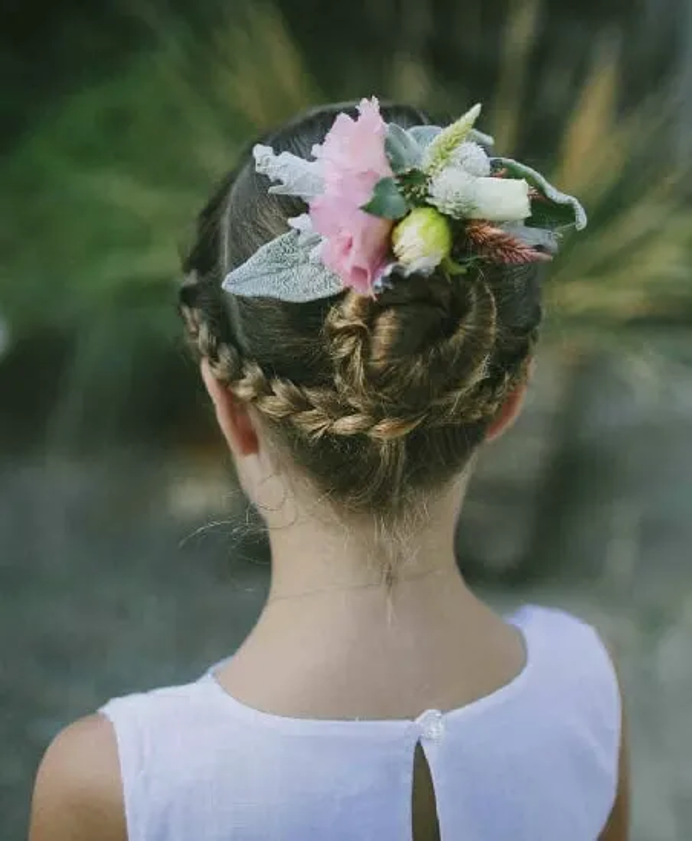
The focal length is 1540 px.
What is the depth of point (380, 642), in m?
0.758
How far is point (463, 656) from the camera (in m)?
0.771
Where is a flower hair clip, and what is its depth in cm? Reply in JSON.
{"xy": [398, 208], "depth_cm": 66.8}
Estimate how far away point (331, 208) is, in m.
0.670
